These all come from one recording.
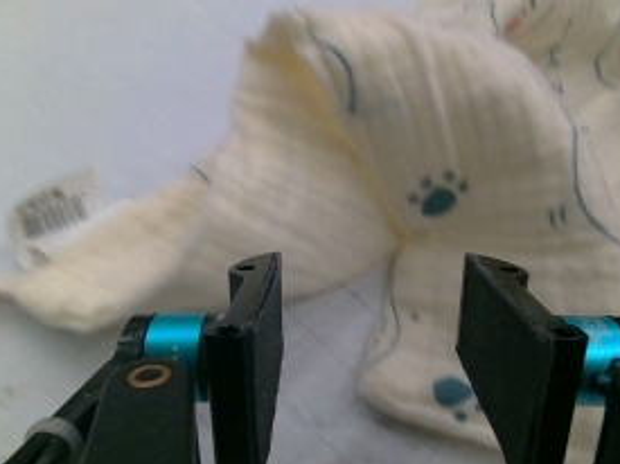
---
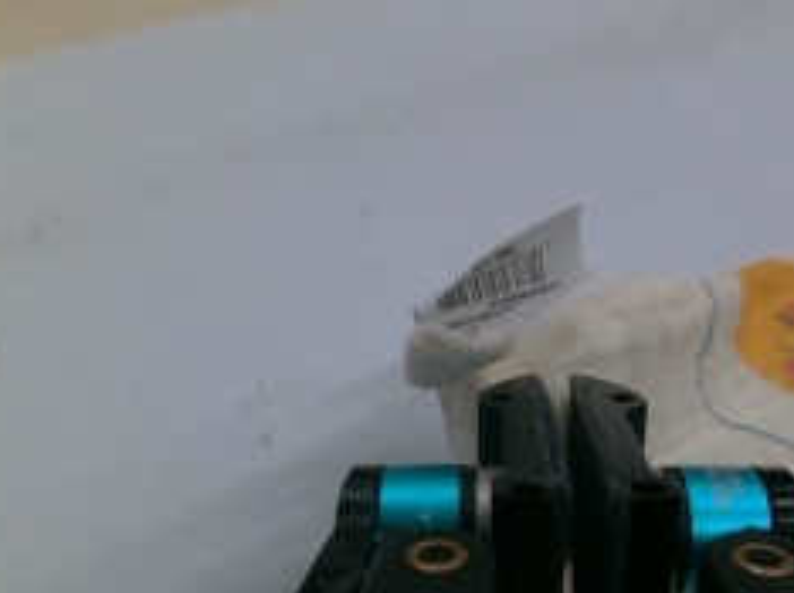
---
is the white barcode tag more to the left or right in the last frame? right
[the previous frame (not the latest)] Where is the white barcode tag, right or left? left
